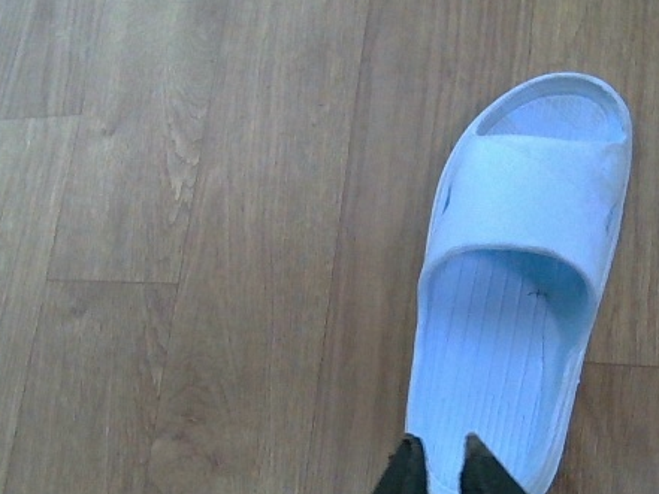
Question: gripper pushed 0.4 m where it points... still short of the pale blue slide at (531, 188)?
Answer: No.

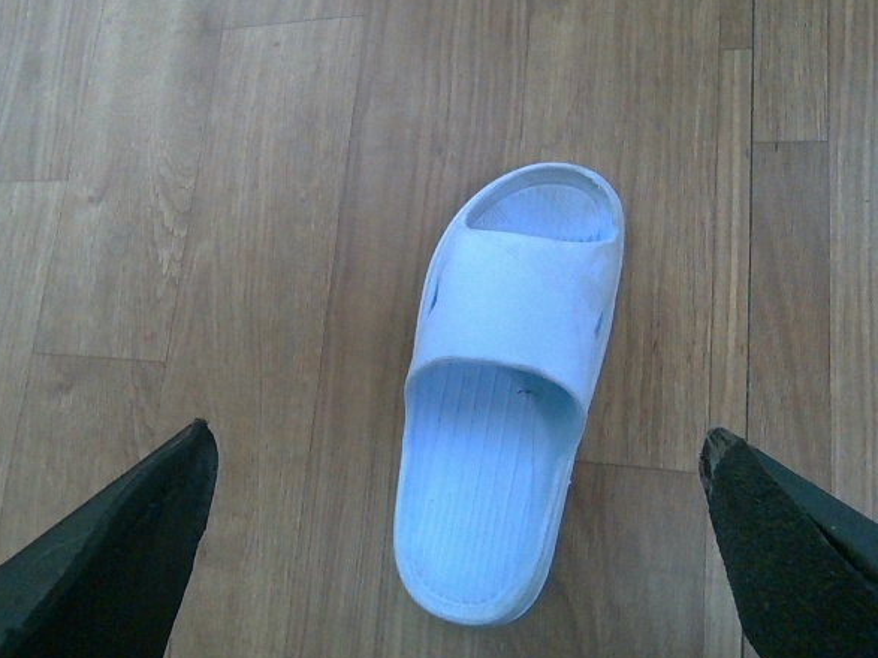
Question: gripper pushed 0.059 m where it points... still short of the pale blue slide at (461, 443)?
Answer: Yes.

